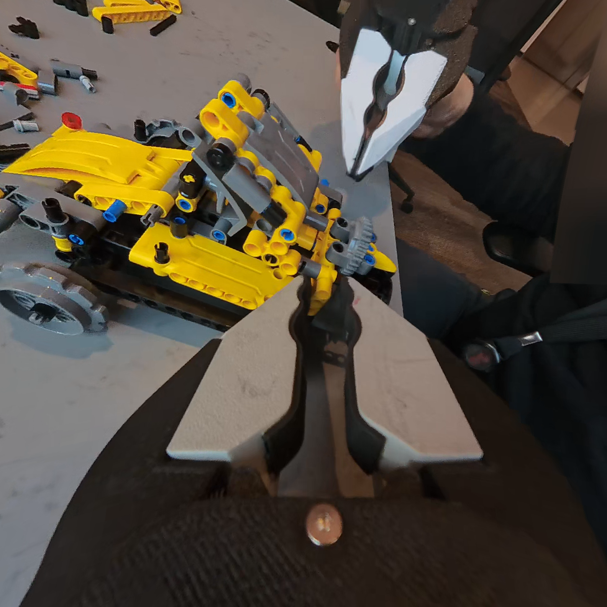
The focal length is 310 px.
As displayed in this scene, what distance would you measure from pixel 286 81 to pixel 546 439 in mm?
402

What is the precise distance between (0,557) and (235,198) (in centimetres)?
14.3

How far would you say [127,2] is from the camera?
0.283 m

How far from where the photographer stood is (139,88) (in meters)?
0.245

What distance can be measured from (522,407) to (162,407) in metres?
0.261

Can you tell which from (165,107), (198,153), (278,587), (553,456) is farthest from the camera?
(165,107)

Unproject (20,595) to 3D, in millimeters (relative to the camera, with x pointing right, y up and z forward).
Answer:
(-90, -94, 104)

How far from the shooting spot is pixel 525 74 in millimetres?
4066

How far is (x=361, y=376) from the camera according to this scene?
0.081 meters

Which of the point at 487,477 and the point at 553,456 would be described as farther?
the point at 553,456

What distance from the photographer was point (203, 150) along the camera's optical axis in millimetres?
110

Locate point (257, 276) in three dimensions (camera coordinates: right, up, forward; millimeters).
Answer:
(-19, 12, 138)

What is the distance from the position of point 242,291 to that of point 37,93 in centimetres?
19.6

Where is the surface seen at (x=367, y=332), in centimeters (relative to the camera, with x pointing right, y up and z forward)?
(2.1, -0.9, 9.6)

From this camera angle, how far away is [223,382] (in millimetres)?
82

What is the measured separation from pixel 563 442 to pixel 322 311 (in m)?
0.201

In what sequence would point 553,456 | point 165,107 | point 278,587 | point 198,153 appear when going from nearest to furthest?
1. point 278,587
2. point 198,153
3. point 553,456
4. point 165,107

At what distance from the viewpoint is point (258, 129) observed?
4.71 inches

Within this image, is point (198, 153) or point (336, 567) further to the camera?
point (198, 153)

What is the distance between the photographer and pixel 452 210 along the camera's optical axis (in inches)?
66.29

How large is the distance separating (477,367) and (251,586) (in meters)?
0.275

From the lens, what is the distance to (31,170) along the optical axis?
0.441 ft
